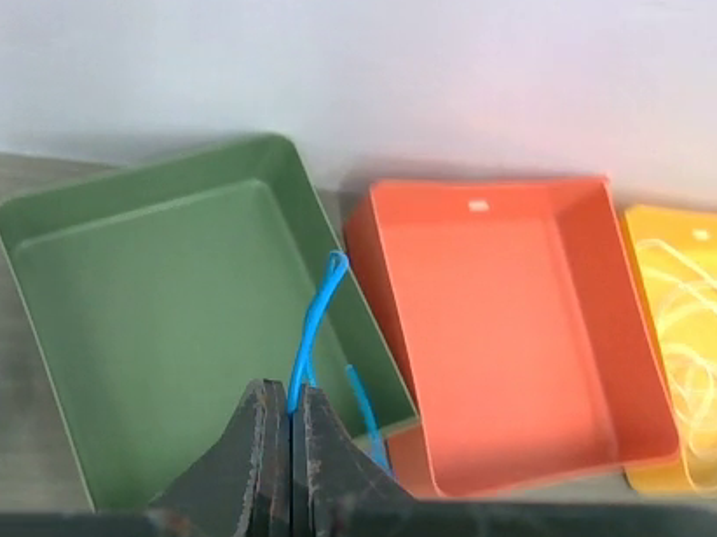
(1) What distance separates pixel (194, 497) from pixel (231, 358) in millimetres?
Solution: 353 mm.
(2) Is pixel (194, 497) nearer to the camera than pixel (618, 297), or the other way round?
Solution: Pixel (194, 497).
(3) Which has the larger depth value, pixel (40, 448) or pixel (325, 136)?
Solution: Pixel (325, 136).
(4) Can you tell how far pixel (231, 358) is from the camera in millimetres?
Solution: 425 mm.
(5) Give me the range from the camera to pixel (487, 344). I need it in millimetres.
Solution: 496 mm.
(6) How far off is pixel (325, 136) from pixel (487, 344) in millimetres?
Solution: 187 mm.
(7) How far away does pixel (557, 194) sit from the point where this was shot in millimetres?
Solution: 505 mm.
